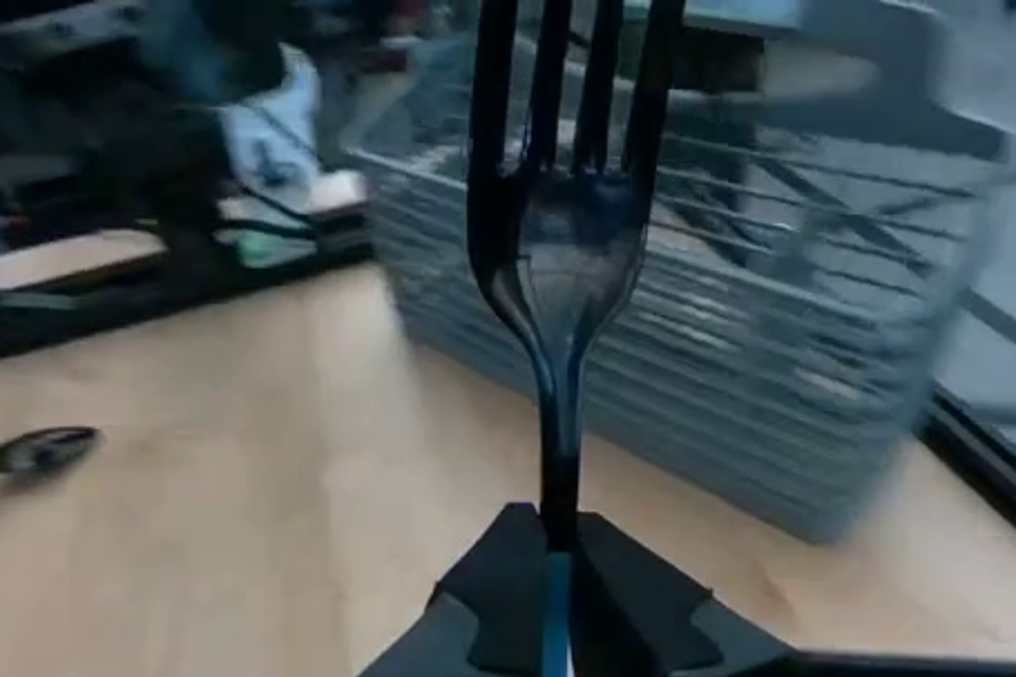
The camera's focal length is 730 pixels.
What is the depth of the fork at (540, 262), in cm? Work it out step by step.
Actual size ≈ 2.6 cm
Endpoints: (468, 251), (636, 278)
Size in the image = √((636 − 468)² + (278 − 251)²) = 170 px
Distance from the camera = focal length × actual size ÷ size in the image = 730 × 2.6 ÷ 170 = 11.2 cm
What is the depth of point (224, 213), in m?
0.54
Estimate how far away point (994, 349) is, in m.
1.61
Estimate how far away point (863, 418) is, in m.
0.28
